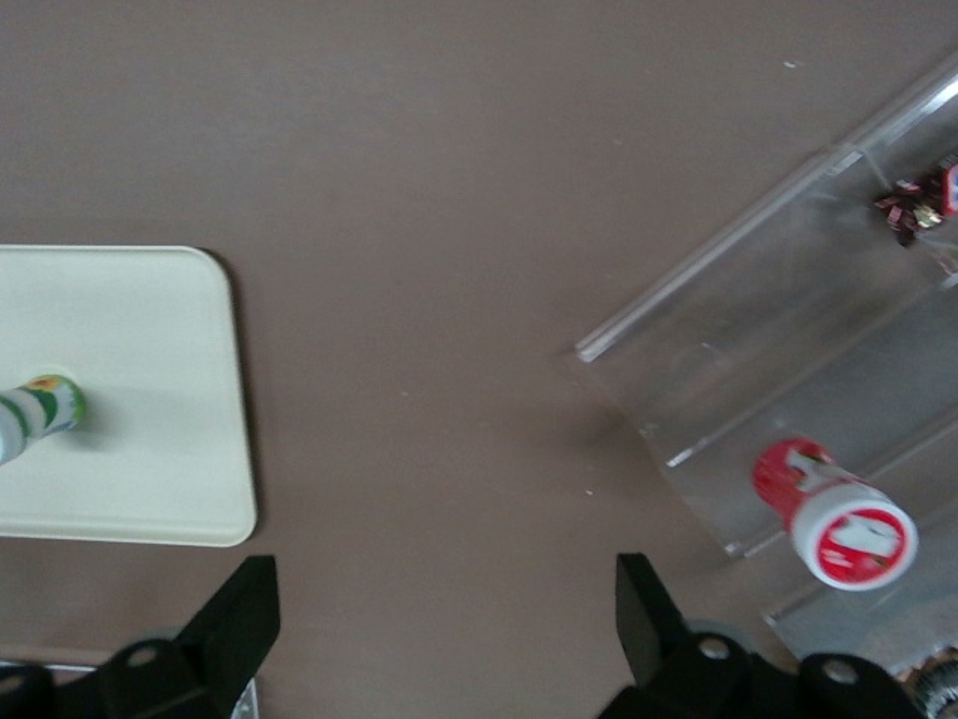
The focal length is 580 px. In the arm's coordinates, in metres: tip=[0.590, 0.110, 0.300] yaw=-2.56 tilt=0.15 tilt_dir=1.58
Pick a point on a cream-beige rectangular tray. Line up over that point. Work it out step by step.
Cream-beige rectangular tray: pixel (127, 321)
Spot straight below the gripper: (507, 328)
Gap right in the image ≈ -0.314 m
Gap up in the image ≈ 0.009 m
Image right, in the arm's axes = (cos(yaw), sin(yaw)) = (cos(-2.56), sin(-2.56)) = (-0.836, -0.549)
Image up, in the arm's axes = (-sin(yaw), cos(yaw)) = (0.549, -0.836)
Move = gap right * image right + gap up * image up = -0.314 * (-0.836, -0.549) + 0.009 * (0.549, -0.836) = (0.267, 0.165) m
New position = tip + move = (0.590, 0.110) + (0.267, 0.165) = (0.857, 0.275) m
Distance to move = sqrt(0.267^2 + 0.165^2) = 0.314 m
Lined up before the move (within 0.02 m)? 0.314 >= 0.02, so no
